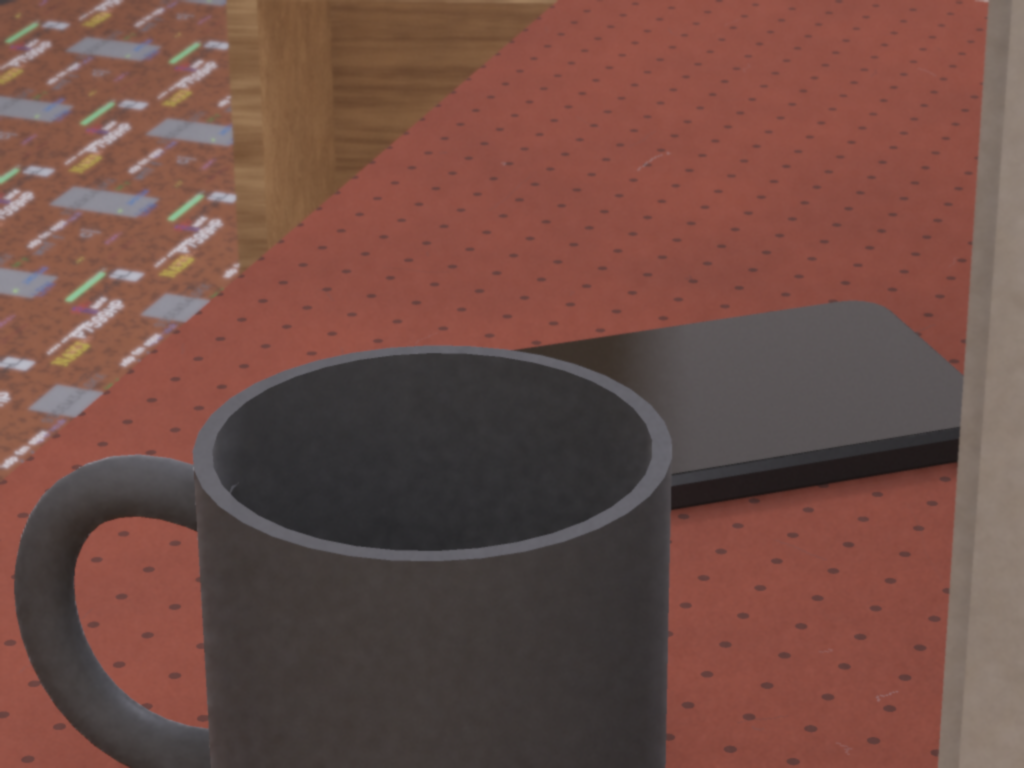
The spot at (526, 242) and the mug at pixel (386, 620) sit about 0.327 metres from each other.
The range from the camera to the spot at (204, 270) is 2.706 metres.
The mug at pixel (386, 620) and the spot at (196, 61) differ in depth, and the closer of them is the mug at pixel (386, 620).
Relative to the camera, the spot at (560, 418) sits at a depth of 0.484 metres.
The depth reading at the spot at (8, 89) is 3.147 metres.
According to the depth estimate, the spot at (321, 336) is 0.696 metres from the camera.
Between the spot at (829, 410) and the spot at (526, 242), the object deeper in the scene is the spot at (526, 242).
